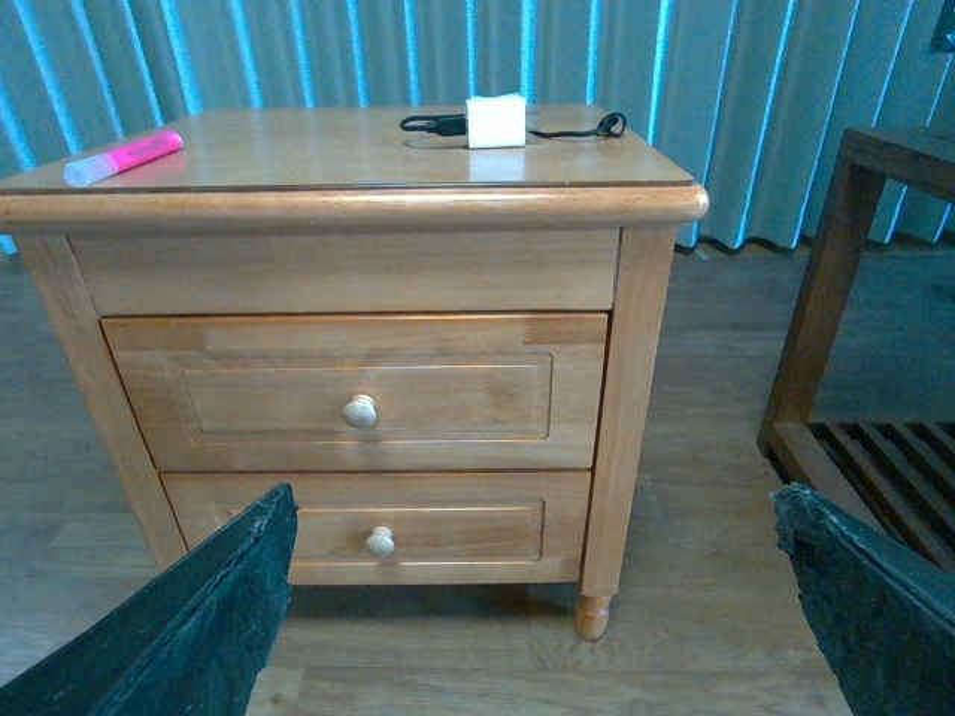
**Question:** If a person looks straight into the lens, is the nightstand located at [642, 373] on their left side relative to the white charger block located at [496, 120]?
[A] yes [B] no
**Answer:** [A] yes

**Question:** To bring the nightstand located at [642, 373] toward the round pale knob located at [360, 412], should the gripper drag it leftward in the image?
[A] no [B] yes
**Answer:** [B] yes

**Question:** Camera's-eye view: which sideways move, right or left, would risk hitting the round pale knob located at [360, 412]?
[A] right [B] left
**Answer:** [B] left

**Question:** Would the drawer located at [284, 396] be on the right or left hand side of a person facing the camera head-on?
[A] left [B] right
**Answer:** [B] right

